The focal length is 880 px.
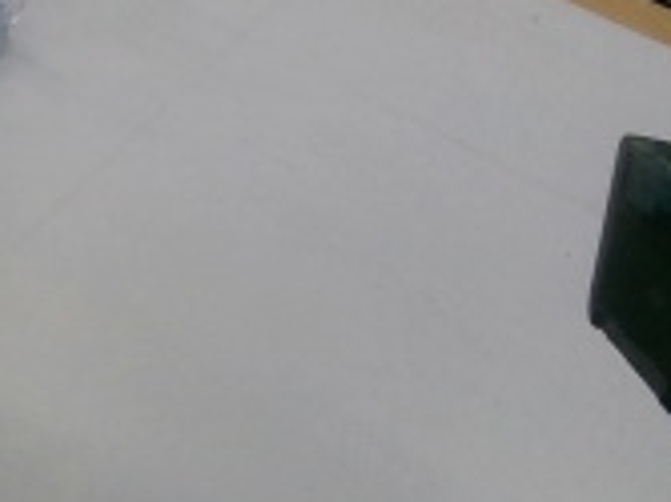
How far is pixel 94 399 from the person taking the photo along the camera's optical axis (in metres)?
0.19

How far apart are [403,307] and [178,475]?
8.3 centimetres

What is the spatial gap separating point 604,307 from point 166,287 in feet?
0.45

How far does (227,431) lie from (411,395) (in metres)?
0.05

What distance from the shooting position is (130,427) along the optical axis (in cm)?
19.0

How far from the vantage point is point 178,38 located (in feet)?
0.97

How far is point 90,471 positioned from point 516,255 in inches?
5.80

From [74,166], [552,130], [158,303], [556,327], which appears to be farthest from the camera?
[552,130]

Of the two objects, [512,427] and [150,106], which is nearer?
[512,427]

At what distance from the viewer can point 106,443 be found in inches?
7.31

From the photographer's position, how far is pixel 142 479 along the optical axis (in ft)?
0.60

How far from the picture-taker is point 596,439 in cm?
23.5

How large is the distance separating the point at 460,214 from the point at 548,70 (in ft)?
0.37

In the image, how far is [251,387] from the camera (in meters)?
0.21

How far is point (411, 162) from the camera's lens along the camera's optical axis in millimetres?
291

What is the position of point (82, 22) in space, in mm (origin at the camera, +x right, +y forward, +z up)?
(-86, 285, 78)

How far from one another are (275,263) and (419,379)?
0.05 metres

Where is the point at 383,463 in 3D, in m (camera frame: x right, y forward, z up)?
(0.010, 0.208, -0.048)

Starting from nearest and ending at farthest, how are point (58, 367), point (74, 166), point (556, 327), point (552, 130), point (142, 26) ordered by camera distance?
point (58, 367) < point (74, 166) < point (556, 327) < point (142, 26) < point (552, 130)

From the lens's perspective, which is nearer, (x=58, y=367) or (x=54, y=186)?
(x=58, y=367)

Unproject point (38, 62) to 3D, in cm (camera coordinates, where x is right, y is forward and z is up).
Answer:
(-9.4, 26.2, 5.9)

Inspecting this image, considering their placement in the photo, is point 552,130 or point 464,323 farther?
point 552,130

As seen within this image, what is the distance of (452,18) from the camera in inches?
14.52
